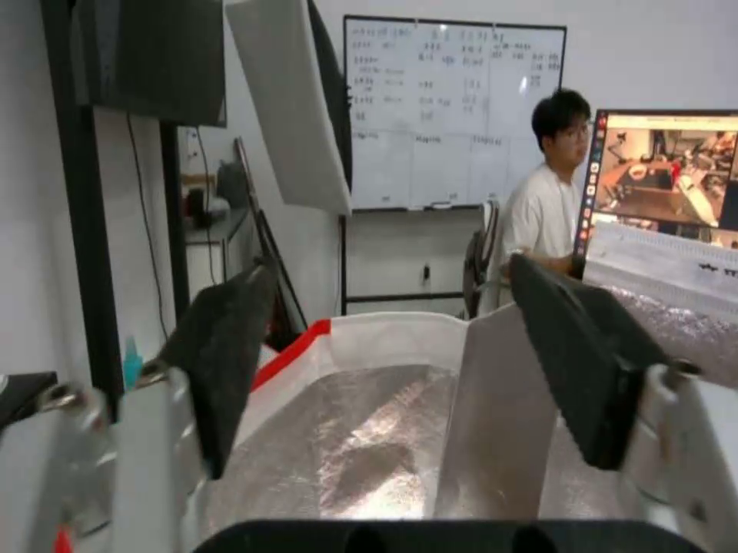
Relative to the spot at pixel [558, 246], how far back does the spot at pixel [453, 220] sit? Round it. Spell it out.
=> One hundred twenty-four centimetres.
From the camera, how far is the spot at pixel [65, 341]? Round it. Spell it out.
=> Seventy-seven centimetres.
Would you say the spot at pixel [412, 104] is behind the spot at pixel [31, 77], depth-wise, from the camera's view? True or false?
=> True.
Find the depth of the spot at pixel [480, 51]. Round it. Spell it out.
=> Two hundred sixty-nine centimetres.
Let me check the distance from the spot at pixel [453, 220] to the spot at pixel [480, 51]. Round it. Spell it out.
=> Ninety-four centimetres.
